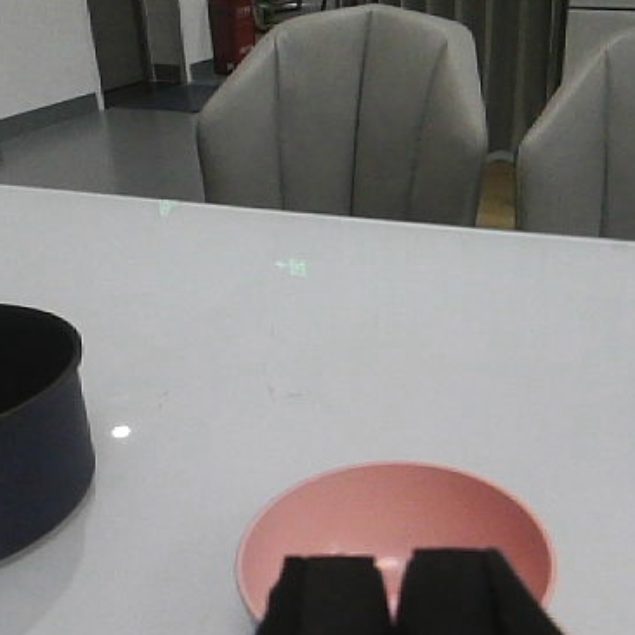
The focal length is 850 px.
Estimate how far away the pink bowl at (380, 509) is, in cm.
39.1
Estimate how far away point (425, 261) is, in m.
0.834
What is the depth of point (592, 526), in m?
0.471
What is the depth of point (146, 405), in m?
0.591
